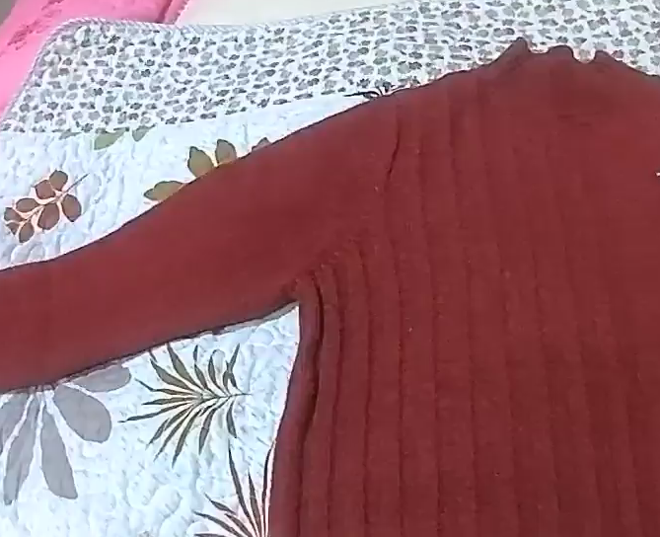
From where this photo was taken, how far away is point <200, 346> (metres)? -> 0.425 metres
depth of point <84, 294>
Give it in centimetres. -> 47.4 centimetres
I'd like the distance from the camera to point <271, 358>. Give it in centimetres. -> 41.0 centimetres
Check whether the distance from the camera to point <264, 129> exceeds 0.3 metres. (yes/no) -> yes
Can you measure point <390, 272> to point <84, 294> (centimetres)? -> 25.0 centimetres
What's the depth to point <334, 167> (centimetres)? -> 48.7 centimetres
